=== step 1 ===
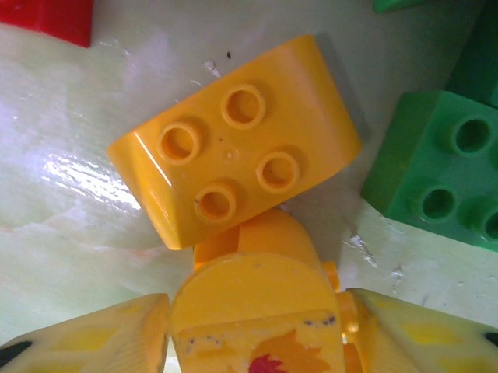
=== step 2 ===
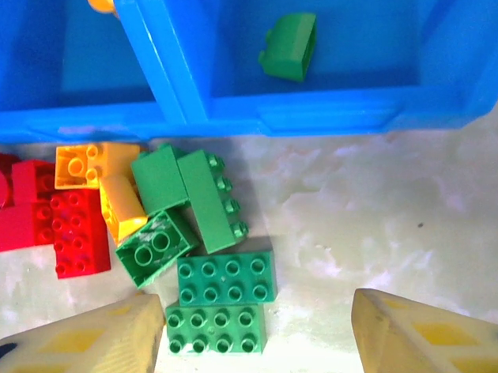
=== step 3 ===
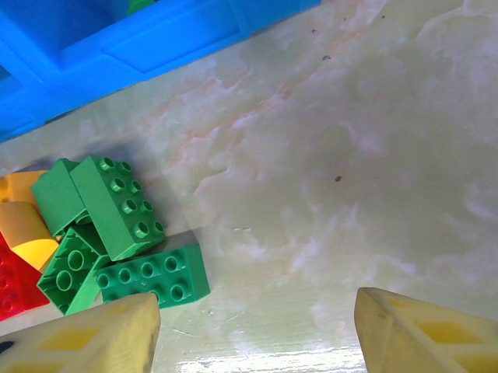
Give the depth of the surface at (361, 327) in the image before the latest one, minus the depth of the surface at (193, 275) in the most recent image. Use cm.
-8.6 centimeters.

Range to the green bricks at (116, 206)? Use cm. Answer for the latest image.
17.5 centimeters.

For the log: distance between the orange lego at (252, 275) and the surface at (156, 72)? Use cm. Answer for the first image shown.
6.0 centimeters.

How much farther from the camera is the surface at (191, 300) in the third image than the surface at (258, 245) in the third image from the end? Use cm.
10.2 centimeters.

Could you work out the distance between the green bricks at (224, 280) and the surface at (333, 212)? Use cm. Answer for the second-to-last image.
8.5 centimeters.

